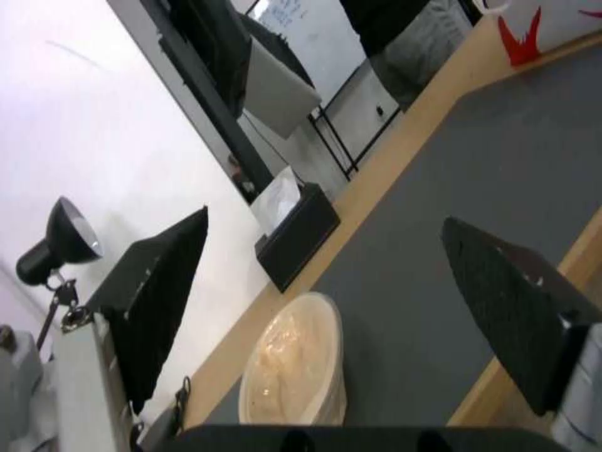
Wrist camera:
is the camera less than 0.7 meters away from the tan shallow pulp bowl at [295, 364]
yes

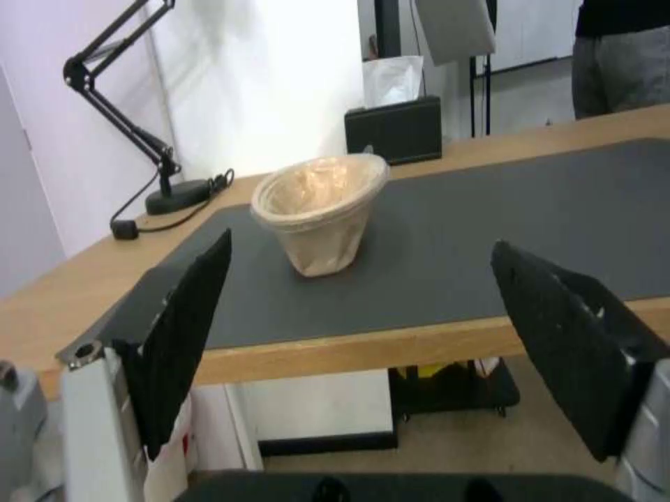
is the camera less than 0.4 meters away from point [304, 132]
no

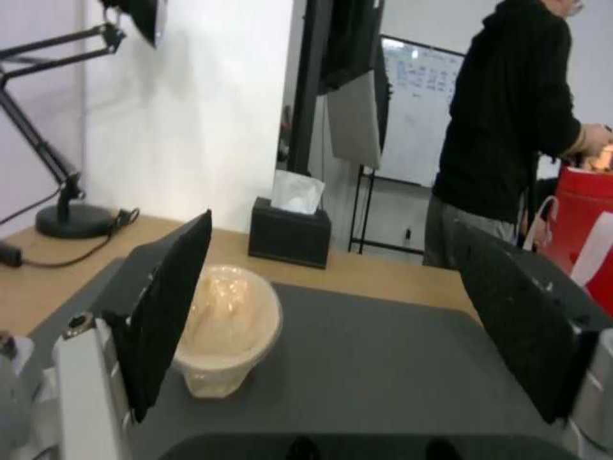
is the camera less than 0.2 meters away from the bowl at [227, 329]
no

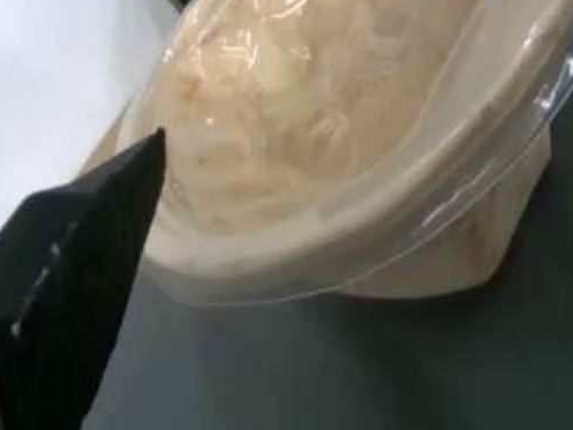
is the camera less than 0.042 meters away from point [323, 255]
no

